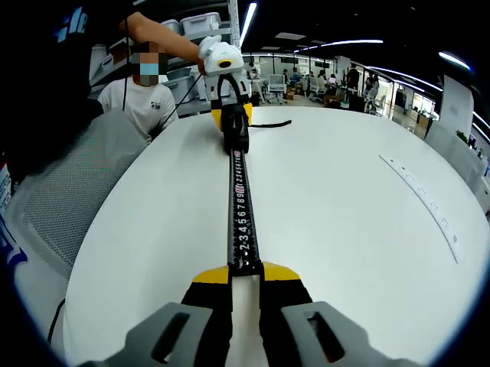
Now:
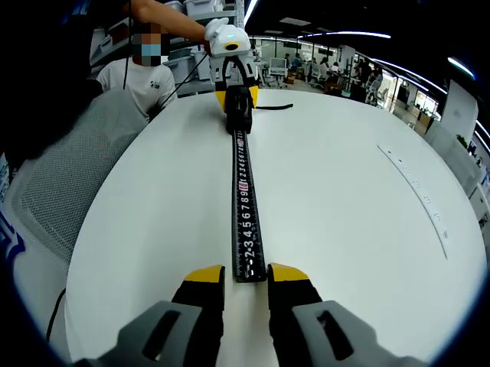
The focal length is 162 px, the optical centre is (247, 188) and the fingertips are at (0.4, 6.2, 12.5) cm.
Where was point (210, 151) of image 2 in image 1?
[208, 170]
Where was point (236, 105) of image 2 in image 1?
[232, 123]
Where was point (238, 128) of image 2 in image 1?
[235, 147]
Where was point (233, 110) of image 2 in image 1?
[229, 129]
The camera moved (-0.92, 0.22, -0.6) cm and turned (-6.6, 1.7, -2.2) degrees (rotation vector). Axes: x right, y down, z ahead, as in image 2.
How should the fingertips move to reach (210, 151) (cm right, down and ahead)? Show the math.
Same point in image 1: (208, 170)
Lens distortion: small
Without the rotation = (208, 170) rotated by (6.6, -1.7, 2.2) degrees = (203, 149)
Parallax in x = 203 - 210 = -7 px, too small to triangulate
Depth by eye ≈ 25.0 cm
Right of the camera ≈ -5.8 cm
Down from the camera ≈ -5.9 cm
Offset = (right, down, depth) - fingertips = (-5.8, -5.9, 25.0) - (0.4, 6.2, 12.5) = (-6.2, -12.1, 12.5) cm
Would the fingertips close on that exact spot? no
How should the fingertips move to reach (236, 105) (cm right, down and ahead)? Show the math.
Same point in image 1: (232, 123)
Lens distortion: small
Without the rotation = (232, 123) rotated by (6.6, -1.7, 2.2) degrees = (229, 99)
Parallax in x = 229 - 236 = -7 px, too small to triangulate
Depth by eye ≈ 25.4 cm
Right of the camera ≈ -1.8 cm
Down from the camera ≈ -14.5 cm
Offset = (right, down, depth) - fingertips = (-1.8, -14.5, 25.4) - (0.4, 6.2, 12.5) = (-2.2, -20.7, 12.9) cm
Would the fingertips close on that exact spot? no
